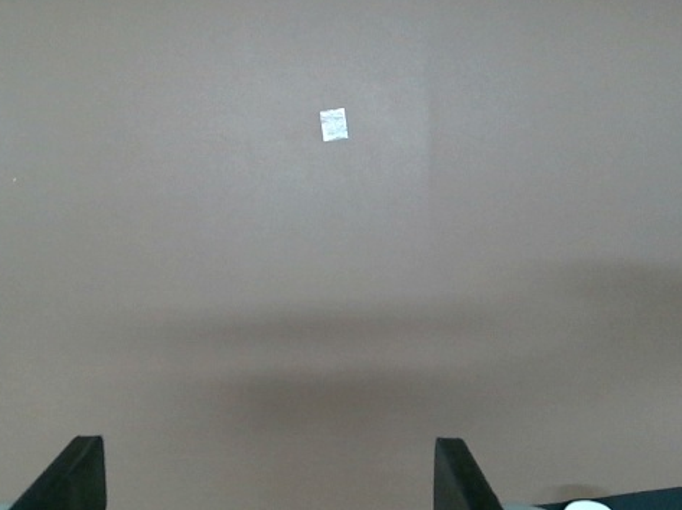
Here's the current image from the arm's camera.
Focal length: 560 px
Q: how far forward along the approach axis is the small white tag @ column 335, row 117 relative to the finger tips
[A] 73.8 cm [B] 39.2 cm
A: B
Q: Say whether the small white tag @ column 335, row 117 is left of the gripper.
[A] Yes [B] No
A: B
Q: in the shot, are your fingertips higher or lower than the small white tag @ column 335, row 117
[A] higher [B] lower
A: B
